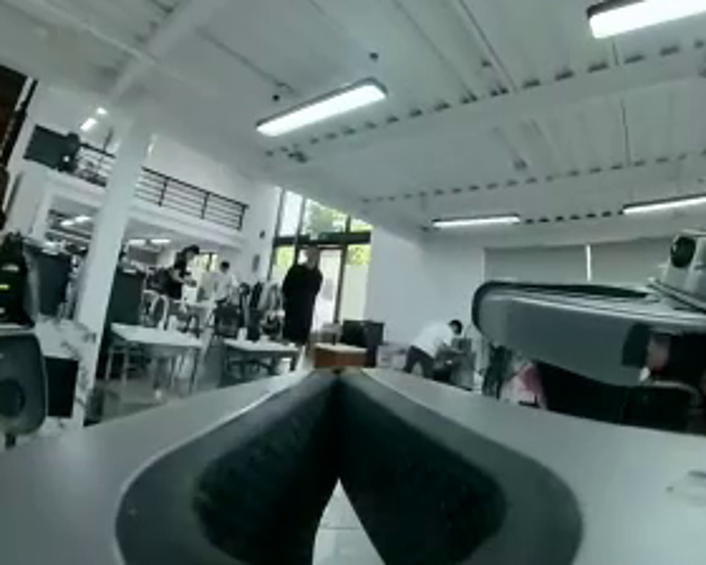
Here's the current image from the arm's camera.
point (606, 26) camera distance (m): 1.32
point (291, 13) camera distance (m): 1.86
point (112, 210) camera distance (m): 2.91
point (452, 119) camera distance (m): 2.76
point (588, 76) camera distance (m): 2.08
point (64, 399) camera distance (m): 2.36
